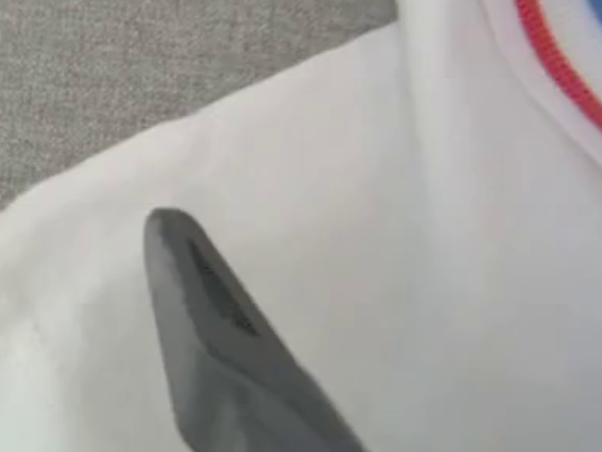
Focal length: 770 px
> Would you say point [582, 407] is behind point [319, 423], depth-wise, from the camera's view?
yes
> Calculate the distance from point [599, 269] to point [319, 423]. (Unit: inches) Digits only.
2.6
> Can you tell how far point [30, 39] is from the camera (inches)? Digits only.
4.9
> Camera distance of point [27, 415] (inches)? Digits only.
4.5
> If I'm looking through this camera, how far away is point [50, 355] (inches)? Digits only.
4.5
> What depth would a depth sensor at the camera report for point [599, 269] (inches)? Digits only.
5.0
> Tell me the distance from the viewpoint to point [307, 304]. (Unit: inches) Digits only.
4.9
